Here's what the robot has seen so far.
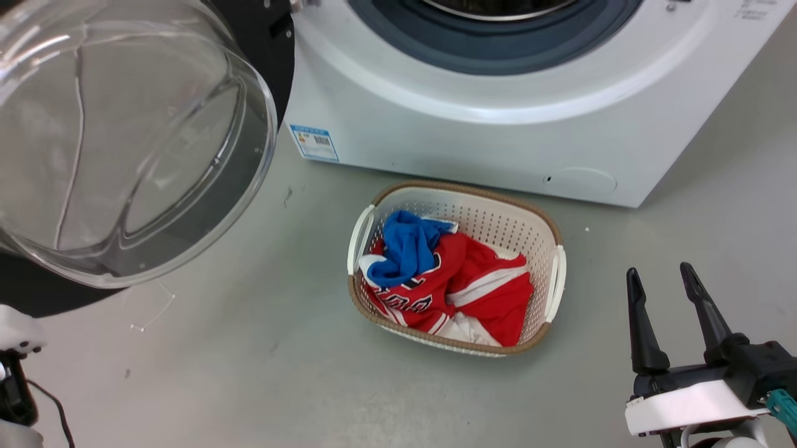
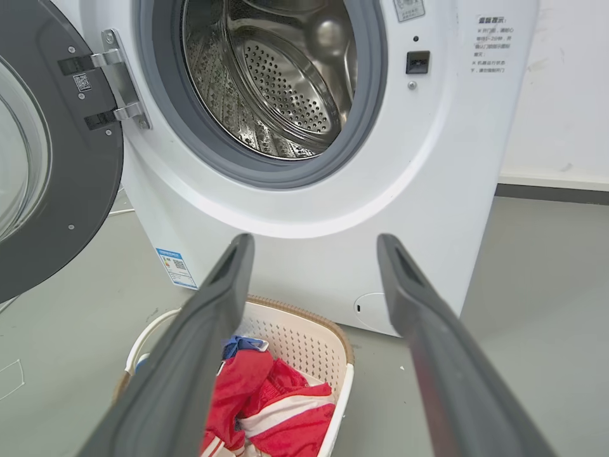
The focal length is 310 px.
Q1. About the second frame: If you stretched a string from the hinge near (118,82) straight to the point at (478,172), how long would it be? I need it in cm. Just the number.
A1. 50.2

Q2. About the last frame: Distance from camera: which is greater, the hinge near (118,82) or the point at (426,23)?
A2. hinge near (118,82)

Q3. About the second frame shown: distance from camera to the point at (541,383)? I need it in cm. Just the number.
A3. 50.1

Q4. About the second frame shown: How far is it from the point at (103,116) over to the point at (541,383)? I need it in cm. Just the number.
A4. 79.7

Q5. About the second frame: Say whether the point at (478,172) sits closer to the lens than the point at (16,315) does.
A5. yep

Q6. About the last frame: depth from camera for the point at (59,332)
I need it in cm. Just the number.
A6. 71.8

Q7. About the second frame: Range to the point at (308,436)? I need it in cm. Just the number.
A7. 43.6

